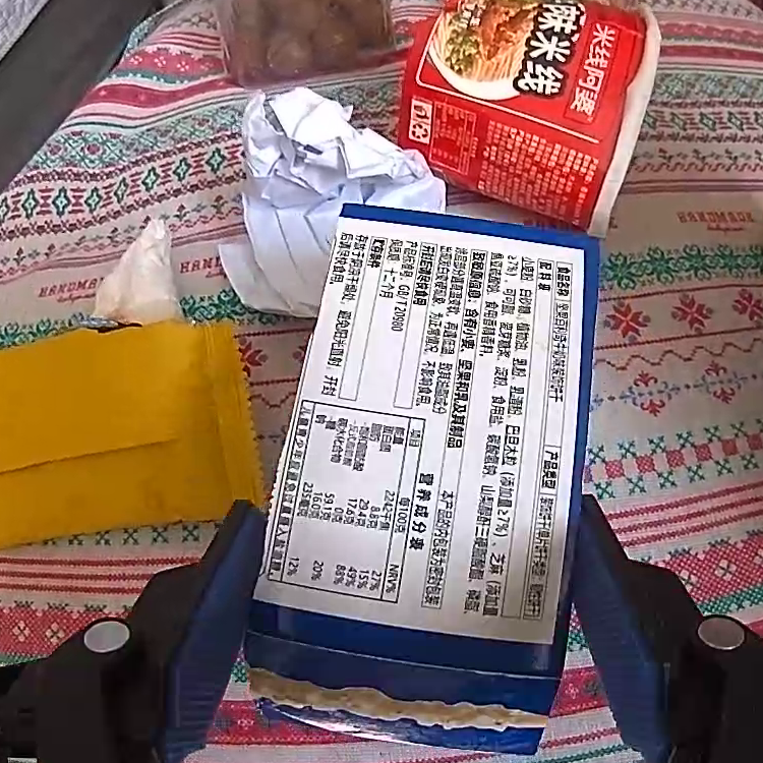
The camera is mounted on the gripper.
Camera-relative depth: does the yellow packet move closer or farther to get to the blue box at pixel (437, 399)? closer
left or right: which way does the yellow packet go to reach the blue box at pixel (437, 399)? right
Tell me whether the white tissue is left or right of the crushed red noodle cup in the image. left
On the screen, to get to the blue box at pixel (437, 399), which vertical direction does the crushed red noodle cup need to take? down
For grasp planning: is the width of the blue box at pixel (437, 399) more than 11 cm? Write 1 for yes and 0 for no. 0
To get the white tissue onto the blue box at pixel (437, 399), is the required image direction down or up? down
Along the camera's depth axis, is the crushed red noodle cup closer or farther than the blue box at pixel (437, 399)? farther
